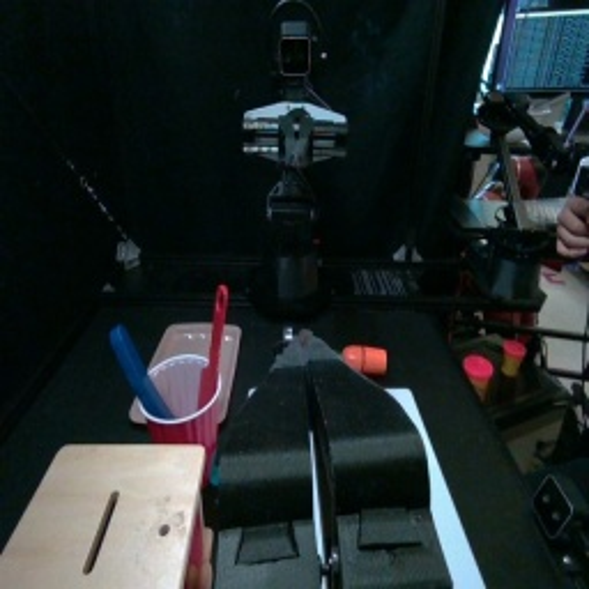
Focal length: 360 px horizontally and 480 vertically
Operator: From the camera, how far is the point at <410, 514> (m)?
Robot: 0.07 metres.
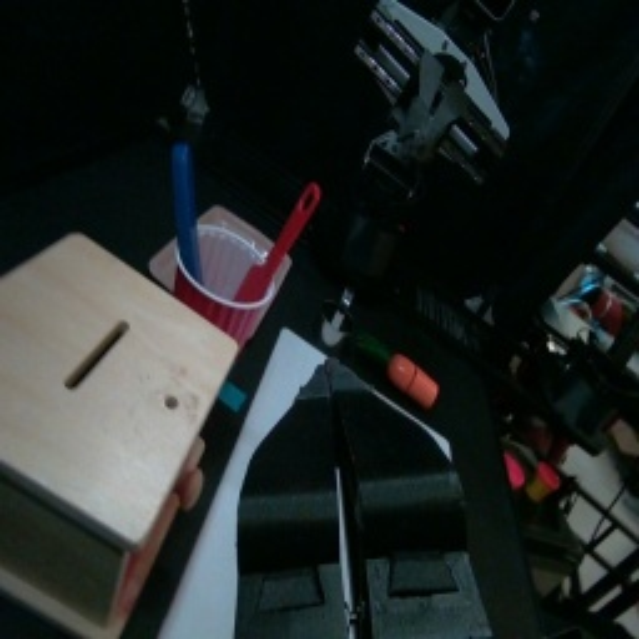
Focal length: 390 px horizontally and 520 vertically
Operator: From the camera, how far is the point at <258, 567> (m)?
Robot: 0.07 metres.
